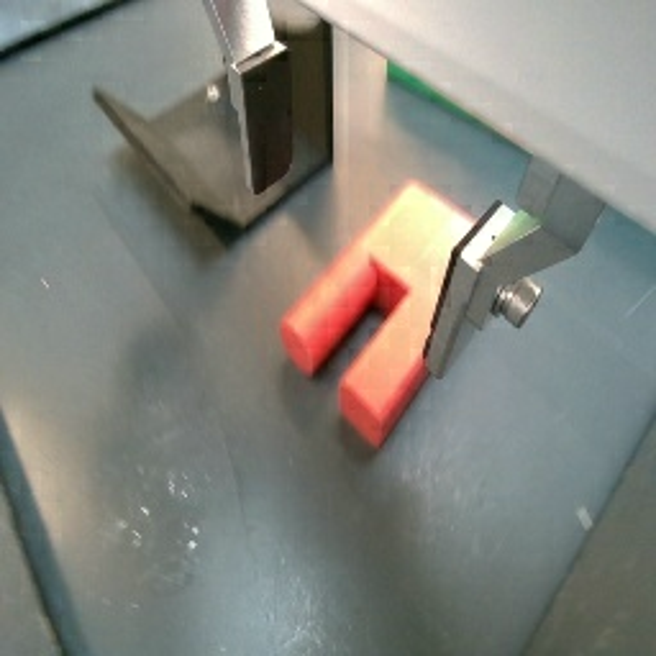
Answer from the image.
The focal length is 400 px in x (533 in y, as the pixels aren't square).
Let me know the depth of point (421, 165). 10.7 in
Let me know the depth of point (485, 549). 6.3 in
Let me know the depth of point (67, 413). 7.7 in
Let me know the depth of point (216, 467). 7.1 in
